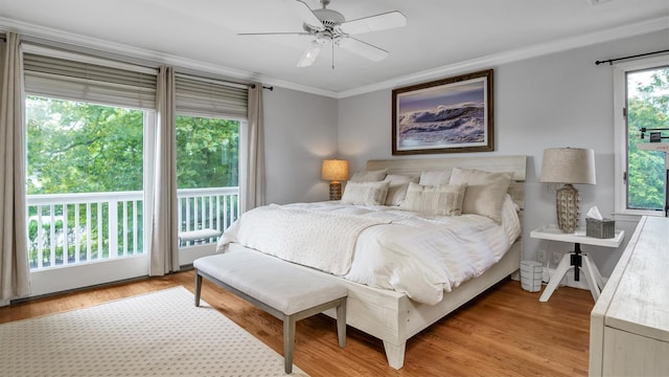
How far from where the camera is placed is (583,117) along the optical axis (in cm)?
331

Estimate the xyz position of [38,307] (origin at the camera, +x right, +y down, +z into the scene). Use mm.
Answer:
(-2438, 976, 2971)

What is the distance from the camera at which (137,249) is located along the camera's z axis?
3881mm

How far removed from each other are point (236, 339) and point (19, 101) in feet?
8.66

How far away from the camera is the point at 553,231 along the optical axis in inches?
123

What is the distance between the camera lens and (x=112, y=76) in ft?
11.4

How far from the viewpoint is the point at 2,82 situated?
2.89m

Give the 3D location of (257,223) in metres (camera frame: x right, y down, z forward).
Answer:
(-0.71, 0.32, 3.34)

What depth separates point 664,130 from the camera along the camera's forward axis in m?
2.96

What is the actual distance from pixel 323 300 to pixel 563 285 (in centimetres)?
265

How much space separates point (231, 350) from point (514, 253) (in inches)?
109

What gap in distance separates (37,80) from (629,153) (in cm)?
515

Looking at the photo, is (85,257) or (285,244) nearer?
(285,244)

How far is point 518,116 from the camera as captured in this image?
3.73 meters

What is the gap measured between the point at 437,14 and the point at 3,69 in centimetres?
348

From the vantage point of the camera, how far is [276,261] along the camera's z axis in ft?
9.14

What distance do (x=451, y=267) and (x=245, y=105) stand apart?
323 centimetres

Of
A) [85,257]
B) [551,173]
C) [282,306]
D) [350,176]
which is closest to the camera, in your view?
[282,306]

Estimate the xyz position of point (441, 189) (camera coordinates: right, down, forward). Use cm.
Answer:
(98, 0, 332)

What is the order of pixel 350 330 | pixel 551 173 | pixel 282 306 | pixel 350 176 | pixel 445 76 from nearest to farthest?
pixel 282 306 < pixel 350 330 < pixel 551 173 < pixel 445 76 < pixel 350 176

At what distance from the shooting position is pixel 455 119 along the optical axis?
13.9 ft

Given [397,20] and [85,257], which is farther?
[85,257]

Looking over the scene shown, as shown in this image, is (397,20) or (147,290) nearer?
(397,20)
